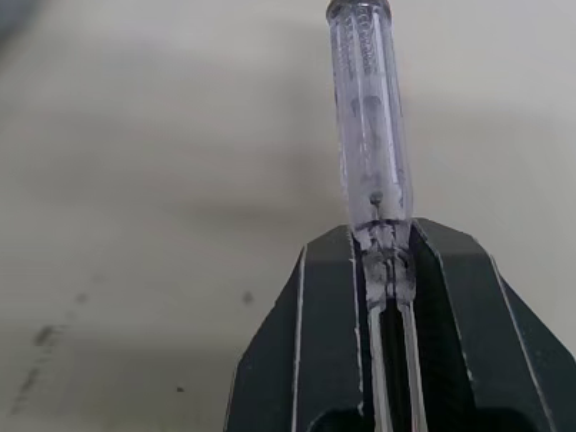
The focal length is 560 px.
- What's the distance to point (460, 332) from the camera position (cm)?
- Point (460, 332) is at a depth of 6 cm.
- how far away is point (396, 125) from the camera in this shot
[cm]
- Judging by eye, point (396, 125) is 10 cm from the camera.
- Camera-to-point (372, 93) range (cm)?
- From where the picture was taken, point (372, 93) is about 10 cm away.
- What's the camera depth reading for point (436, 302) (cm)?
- In this image, the depth of point (436, 302) is roughly 7 cm.
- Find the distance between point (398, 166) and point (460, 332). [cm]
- The straight-line distance between point (398, 166) and point (460, 332) is 4 cm.
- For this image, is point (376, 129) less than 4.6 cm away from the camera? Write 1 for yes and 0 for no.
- 0
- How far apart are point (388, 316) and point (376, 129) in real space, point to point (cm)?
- distance from point (388, 316) to point (376, 129) is roughly 4 cm
